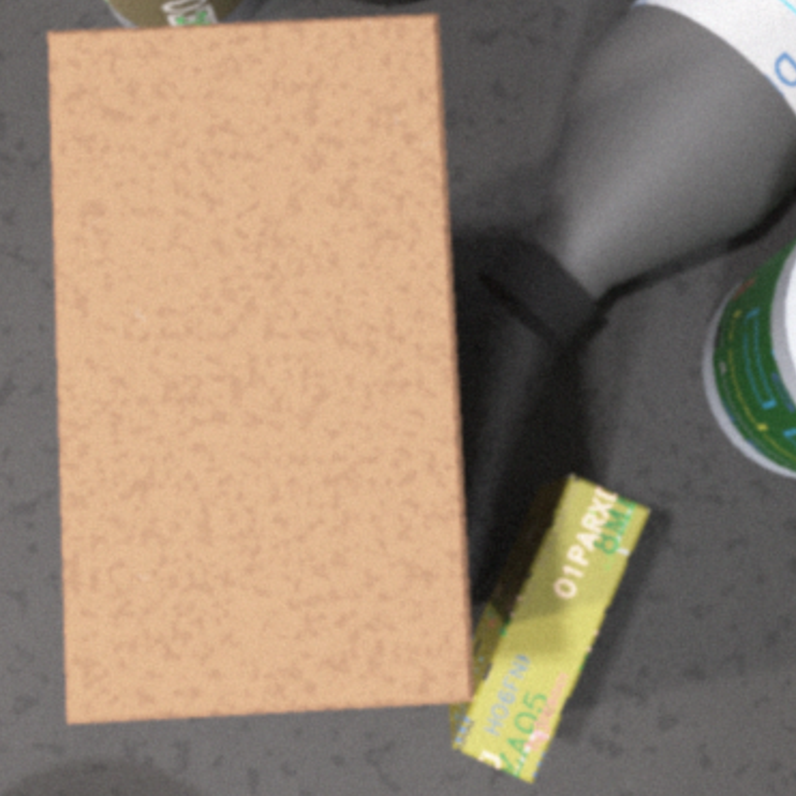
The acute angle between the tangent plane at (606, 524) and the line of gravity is 90°.
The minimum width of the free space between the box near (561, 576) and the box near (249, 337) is 0.3 inches.
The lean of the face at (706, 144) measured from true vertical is 61°.
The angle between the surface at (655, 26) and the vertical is 47°.
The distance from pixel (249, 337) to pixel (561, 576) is 5.2 inches.
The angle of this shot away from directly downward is 5°.
